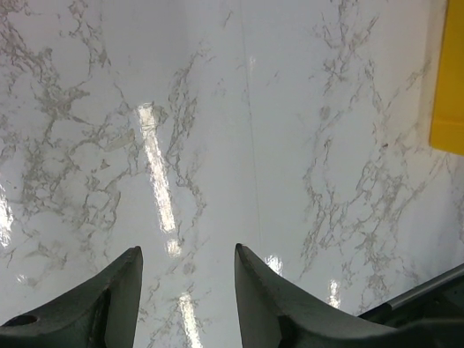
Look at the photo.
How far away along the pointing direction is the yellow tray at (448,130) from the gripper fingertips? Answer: 21.8 centimeters
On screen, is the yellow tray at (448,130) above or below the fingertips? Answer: above
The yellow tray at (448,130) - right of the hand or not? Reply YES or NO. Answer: YES
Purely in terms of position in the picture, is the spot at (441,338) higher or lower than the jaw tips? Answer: lower
